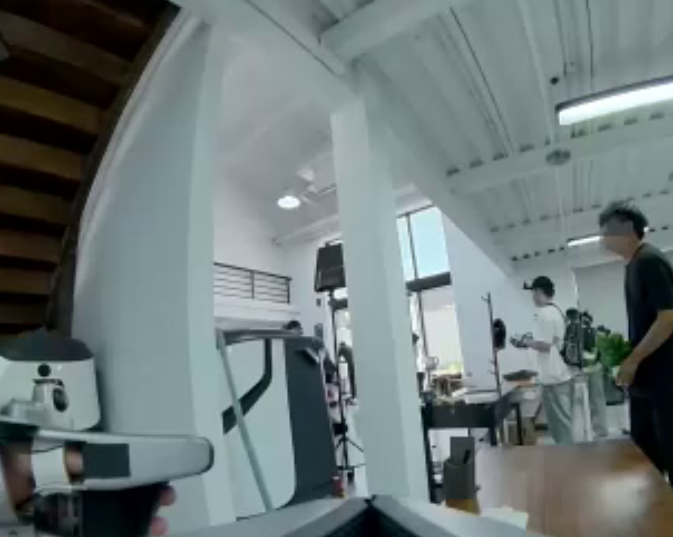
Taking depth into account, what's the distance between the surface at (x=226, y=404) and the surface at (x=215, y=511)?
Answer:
It comes to 19.7 inches.
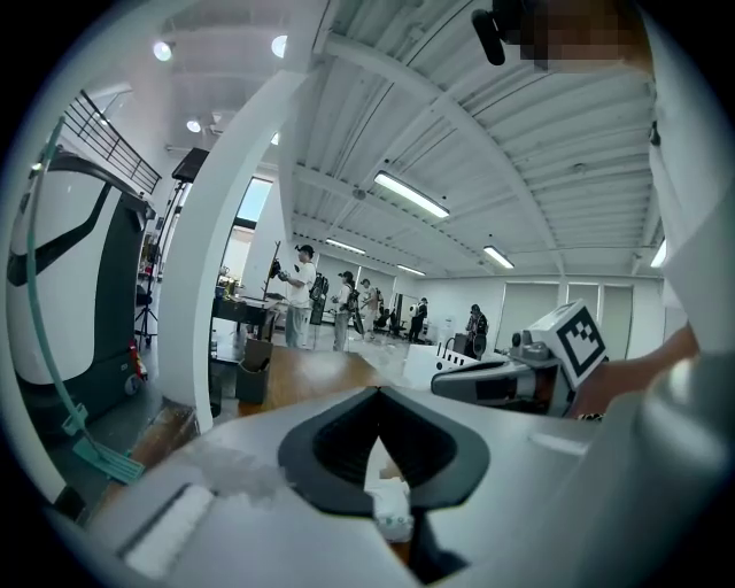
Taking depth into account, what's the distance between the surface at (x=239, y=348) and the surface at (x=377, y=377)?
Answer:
It comes to 58.0 inches.
